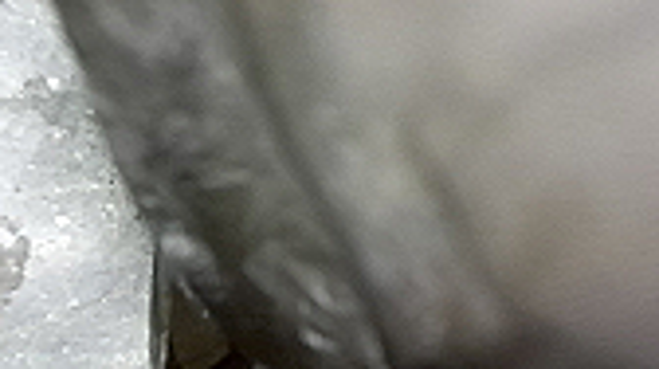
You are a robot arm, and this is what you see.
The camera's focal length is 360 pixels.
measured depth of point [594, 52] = 16 cm
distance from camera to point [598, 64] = 16 cm
